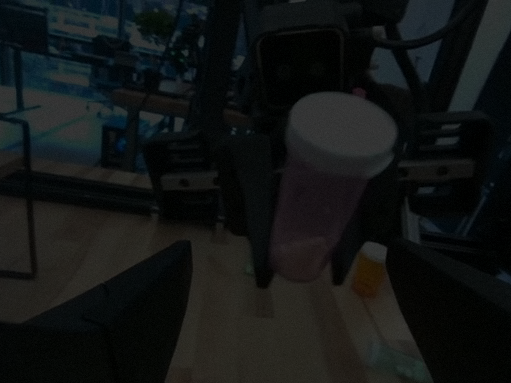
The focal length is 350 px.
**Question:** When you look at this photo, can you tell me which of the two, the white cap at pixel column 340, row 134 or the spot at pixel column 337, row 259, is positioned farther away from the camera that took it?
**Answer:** Comparing the spot at pixel column 337, row 259 and the white cap at pixel column 340, row 134, the more distant object is the spot at pixel column 337, row 259.

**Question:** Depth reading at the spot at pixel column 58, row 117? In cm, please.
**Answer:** Measured from the camera, the spot at pixel column 58, row 117 is 361.2 centimeters away.

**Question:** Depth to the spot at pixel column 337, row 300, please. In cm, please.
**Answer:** The spot at pixel column 337, row 300 appears at a camera distance of 46.4 centimeters.

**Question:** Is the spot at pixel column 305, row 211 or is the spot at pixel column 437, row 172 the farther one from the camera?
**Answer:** Of the spot at pixel column 305, row 211 and the spot at pixel column 437, row 172, the one with the larger depth is the spot at pixel column 437, row 172.

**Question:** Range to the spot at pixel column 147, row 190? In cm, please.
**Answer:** The estimated depth of the spot at pixel column 147, row 190 from the camera is 63.9 centimeters.

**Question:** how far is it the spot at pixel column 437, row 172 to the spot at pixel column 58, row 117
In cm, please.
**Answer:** Measured point to point, the spot at pixel column 437, row 172 and the spot at pixel column 58, row 117 are 411.8 centimeters apart.

